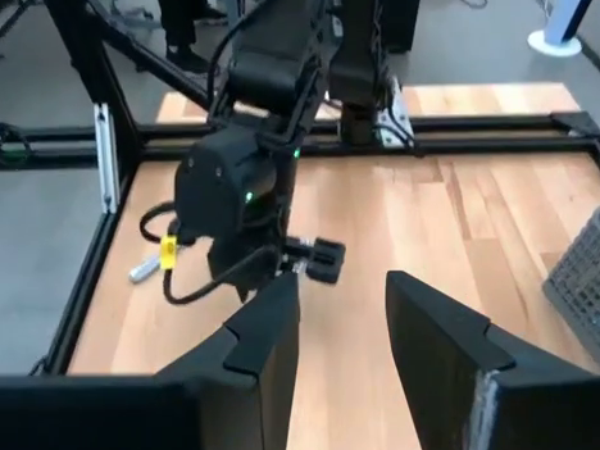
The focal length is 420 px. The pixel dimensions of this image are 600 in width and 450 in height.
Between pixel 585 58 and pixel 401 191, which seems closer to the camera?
pixel 401 191

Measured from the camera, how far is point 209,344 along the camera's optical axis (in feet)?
0.22

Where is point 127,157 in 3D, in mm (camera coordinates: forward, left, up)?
(643, 266, 105)

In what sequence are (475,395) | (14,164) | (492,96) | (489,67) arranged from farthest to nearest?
(489,67)
(492,96)
(14,164)
(475,395)

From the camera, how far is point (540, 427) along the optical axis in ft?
0.16

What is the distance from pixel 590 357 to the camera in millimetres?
445

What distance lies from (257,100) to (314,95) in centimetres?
4.8

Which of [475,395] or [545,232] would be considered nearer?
[475,395]

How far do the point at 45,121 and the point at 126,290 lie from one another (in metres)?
2.08

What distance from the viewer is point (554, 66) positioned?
2286mm

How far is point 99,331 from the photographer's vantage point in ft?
1.61

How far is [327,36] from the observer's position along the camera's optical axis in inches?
13.85

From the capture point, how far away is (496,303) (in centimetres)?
49.4

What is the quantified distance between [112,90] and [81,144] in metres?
0.17

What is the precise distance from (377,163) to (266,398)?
2.039 ft

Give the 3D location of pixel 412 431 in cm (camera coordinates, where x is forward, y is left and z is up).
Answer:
(40.8, -11.2, -20.5)

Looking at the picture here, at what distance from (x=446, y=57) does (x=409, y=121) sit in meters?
1.99

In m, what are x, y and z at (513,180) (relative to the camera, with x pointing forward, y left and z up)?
(0.620, -0.323, 0.068)

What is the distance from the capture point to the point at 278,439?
0.07 metres

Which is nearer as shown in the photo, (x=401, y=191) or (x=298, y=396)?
(x=298, y=396)

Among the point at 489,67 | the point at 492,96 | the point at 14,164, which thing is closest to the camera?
the point at 14,164

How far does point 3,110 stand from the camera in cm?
224.6

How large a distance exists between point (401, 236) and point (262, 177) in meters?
0.30
